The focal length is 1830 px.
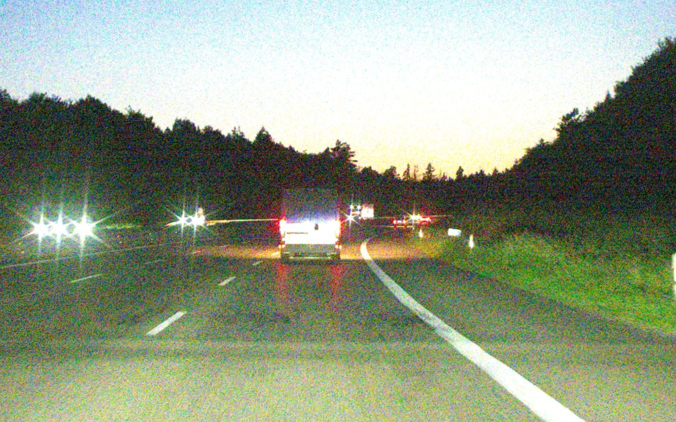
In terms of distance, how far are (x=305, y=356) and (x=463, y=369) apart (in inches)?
80.2

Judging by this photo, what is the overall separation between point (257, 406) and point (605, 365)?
5.33 metres

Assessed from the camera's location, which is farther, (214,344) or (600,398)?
(214,344)

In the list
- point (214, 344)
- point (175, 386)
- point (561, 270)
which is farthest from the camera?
point (561, 270)

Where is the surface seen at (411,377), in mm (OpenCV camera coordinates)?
(672, 1501, 16623)

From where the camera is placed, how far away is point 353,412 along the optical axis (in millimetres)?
13685

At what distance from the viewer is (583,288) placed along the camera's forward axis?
34.7 metres

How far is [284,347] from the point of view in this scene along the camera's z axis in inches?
799

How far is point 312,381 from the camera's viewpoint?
638 inches

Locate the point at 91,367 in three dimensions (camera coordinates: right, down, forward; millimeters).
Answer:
(-2334, 1470, 17325)

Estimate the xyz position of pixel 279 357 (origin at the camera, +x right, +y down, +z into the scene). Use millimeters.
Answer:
(-594, 1473, 18609)

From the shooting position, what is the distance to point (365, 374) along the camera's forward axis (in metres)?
16.8

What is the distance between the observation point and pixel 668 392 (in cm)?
1556

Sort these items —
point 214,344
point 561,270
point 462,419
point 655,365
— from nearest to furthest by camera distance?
point 462,419 < point 655,365 < point 214,344 < point 561,270

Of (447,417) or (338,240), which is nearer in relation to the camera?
(447,417)

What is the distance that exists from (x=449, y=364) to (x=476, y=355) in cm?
123

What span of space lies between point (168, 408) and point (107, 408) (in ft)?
1.50

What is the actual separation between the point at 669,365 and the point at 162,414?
6.70m

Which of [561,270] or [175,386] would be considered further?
[561,270]

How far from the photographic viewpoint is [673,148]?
67.8 m

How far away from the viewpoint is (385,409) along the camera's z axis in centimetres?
1395

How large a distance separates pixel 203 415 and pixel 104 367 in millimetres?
3941

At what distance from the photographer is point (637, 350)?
66.3 ft
